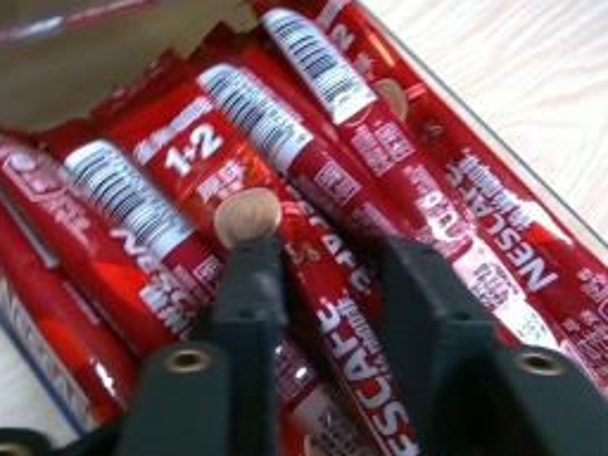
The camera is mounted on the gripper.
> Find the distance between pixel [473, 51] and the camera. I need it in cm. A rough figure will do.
Close to 29 centimetres.
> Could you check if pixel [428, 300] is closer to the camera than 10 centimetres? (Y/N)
Y
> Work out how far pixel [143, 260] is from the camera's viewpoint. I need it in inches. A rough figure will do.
Somewhere near 4 inches.
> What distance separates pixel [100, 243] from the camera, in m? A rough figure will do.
That's 0.10 metres.
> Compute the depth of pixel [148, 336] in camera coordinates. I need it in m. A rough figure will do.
Pixel [148, 336] sits about 0.09 metres away.
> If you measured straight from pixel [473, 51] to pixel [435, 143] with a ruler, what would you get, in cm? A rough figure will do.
Somewhere around 18 centimetres.
